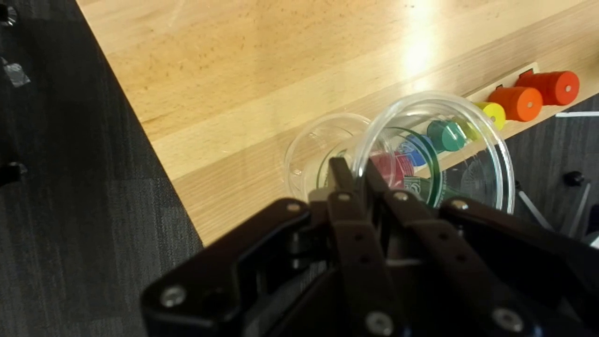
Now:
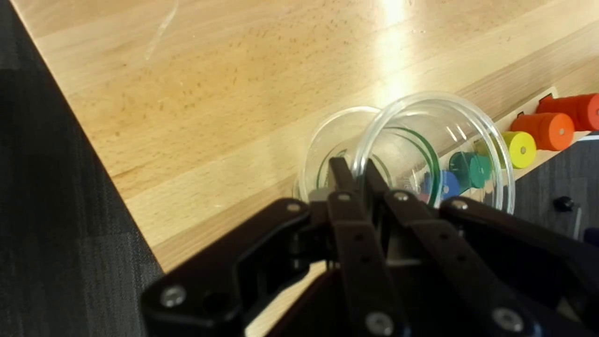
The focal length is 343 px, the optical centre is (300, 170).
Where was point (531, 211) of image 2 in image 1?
[540, 183]
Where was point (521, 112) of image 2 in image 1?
[500, 85]
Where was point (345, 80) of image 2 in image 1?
[338, 49]
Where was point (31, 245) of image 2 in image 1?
[65, 184]
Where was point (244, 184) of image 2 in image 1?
[247, 135]
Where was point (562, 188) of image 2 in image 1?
[575, 163]
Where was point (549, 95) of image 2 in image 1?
[530, 70]
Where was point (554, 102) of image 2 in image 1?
[531, 77]
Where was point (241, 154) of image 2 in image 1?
[245, 110]
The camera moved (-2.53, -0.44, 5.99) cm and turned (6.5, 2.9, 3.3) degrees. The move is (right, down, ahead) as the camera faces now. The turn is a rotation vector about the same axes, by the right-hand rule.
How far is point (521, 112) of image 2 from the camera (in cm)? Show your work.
Match in image 1: (500, 85)
Lens distortion: small
Corrected for the turn = (500, 85) rotated by (-6.5, -2.9, -3.3) degrees = (469, 117)
Disparity in x = 469 - 521 = -52 px
Pixels from centre = 469 - 300 = 169 px
Depth = (focal length × move right - pixels from centre × move ahead) / disparity = (343 × (-2.53) - 169 × 5.99) / (-52) = (-867.79 - 1012.31) / (-52) = -1880.1 / (-52) = 36.2 cm
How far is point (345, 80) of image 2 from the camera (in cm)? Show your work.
Match in image 1: (338, 49)
Lens distortion: small
Corrected for the turn = (338, 49) rotated by (-6.5, -2.9, -3.3) degrees = (314, 90)
Disparity in x = 314 - 345 = -31 px
Pixels from centre = 314 - 300 = 14 px
Depth = (focal length × move right - pixels from centre × move ahead) / disparity = (343 × (-2.53) - 14 × 5.99) / (-31) = (-867.79 - 83.86) / (-31) = -951.65 / (-31) = 30.7 cm
